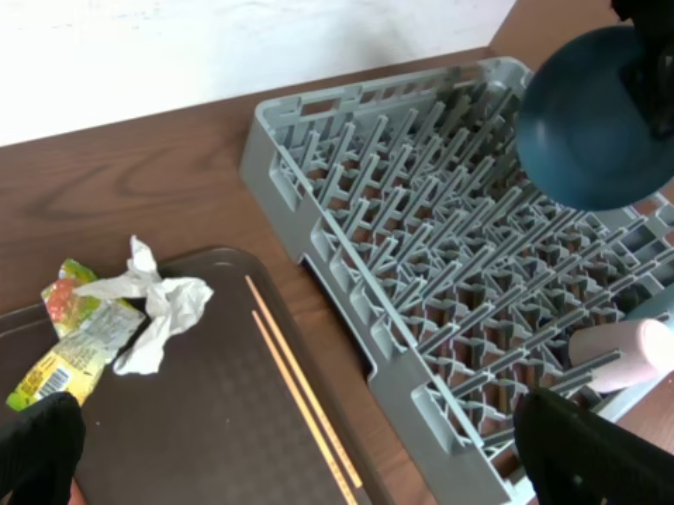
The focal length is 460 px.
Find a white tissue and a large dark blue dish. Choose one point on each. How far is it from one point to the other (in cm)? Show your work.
White tissue: at (176, 296), depth ≈ 41.1 cm
Large dark blue dish: at (595, 161), depth ≈ 45.8 cm
Offset across the image ≈ 43.1 cm
Depth offset = 45.8 - 41.1 = 4.7 cm
Distance = √(offset across the image² + depth offset²) = √(43.1² + 4.7²) = 43.4 cm
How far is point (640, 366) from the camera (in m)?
0.470
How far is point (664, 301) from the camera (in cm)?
53.5
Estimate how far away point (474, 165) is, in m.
0.688
